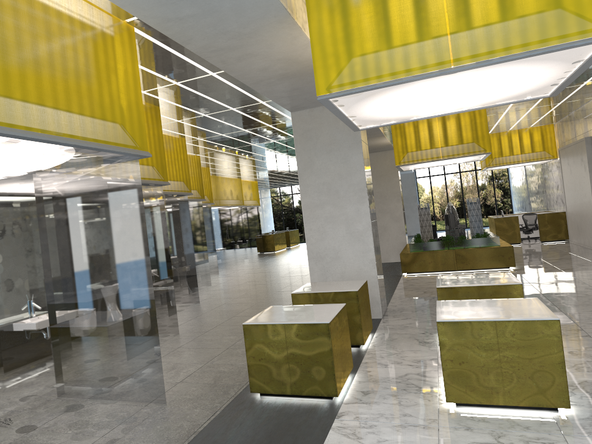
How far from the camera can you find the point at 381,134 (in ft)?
68.1

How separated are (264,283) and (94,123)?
16763 millimetres

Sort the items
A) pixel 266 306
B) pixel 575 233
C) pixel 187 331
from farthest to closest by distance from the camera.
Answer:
pixel 575 233, pixel 266 306, pixel 187 331

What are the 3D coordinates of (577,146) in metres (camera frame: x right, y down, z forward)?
(11.40, -3.17, 25.52)

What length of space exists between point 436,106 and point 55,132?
234 inches

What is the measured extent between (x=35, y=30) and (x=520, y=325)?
22.1 feet

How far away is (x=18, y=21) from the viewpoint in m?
5.26

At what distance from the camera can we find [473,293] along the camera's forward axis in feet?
33.2

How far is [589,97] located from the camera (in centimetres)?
2271

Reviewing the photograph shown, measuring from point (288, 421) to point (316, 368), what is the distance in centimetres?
94

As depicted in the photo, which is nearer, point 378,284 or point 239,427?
point 239,427

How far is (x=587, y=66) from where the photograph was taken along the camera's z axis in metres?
7.60

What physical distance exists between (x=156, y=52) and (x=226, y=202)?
25.9m

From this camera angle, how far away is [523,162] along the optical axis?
30450mm

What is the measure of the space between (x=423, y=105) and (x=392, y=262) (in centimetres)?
1892

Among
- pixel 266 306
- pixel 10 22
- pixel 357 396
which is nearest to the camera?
pixel 10 22

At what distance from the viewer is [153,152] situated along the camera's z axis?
41.0ft

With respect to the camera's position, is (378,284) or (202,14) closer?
(202,14)

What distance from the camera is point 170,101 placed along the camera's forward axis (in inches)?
500

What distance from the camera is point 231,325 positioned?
542 inches

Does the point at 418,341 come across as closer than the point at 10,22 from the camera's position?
No

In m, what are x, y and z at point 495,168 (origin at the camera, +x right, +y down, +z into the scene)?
(10.57, -2.95, 32.38)

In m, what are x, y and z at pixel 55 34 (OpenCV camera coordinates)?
(-2.87, -2.31, 5.89)
